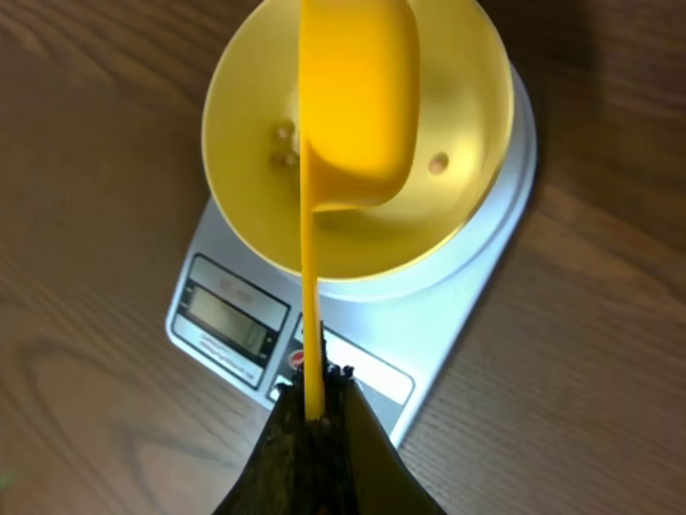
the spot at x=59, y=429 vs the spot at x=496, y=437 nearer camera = spot at x=496, y=437
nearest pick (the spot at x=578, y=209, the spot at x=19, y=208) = spot at x=578, y=209
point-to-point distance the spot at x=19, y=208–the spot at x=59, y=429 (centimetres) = 17.1
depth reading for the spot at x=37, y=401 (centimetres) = 33.2
